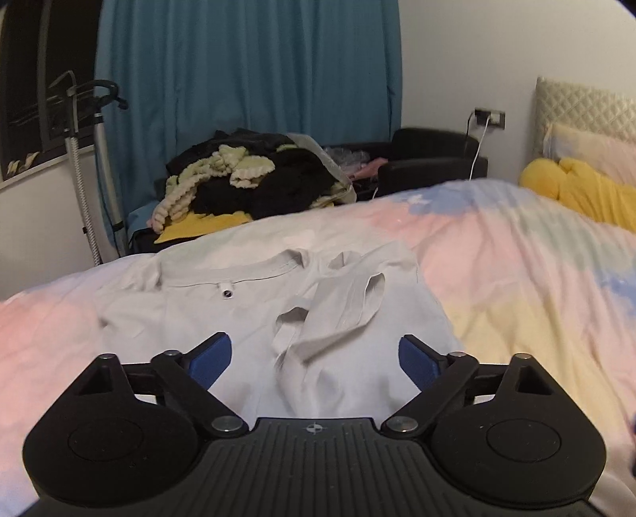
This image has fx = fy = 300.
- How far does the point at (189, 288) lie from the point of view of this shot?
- 0.335 meters
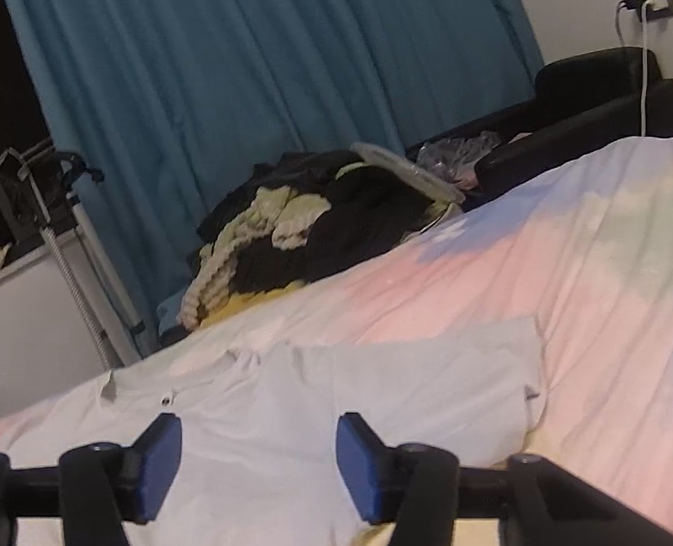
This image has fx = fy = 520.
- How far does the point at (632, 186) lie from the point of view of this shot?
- 0.580 meters
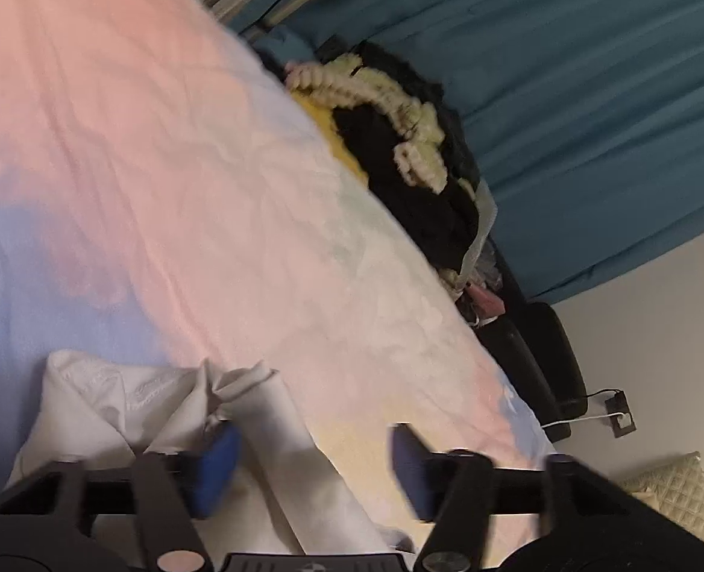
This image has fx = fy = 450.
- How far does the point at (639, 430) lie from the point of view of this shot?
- 1.345 meters
